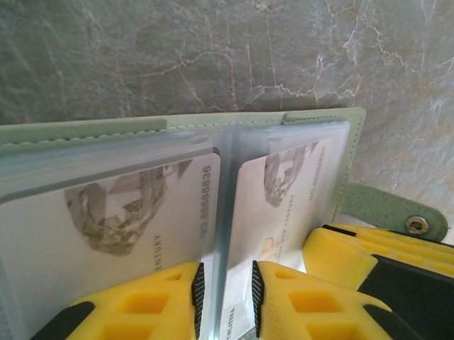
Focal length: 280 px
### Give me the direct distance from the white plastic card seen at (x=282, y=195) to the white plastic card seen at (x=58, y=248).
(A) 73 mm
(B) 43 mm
A

